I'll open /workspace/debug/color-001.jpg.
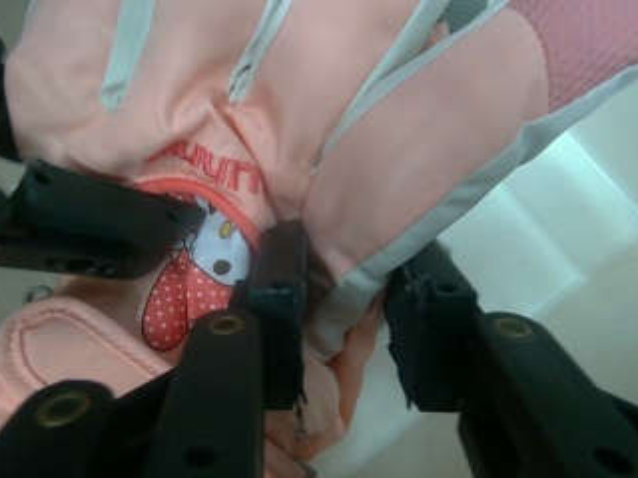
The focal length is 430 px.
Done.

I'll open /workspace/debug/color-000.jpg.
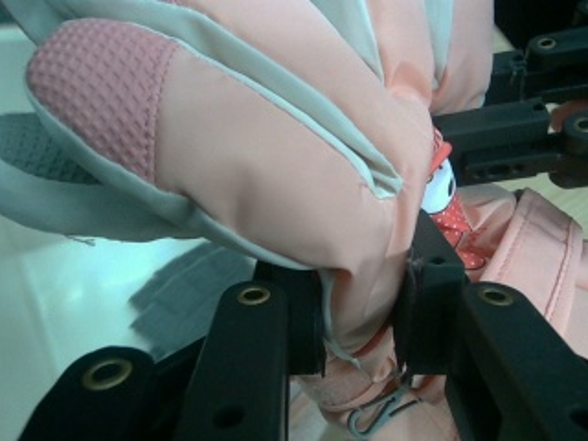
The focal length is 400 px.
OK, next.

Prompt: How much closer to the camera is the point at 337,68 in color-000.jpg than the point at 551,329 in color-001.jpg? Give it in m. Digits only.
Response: 0.132

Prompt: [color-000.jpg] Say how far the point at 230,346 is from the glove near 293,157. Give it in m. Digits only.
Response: 0.035

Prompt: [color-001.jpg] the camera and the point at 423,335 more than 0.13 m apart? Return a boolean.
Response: False

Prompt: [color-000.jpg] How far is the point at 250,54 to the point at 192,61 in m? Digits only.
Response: 0.010

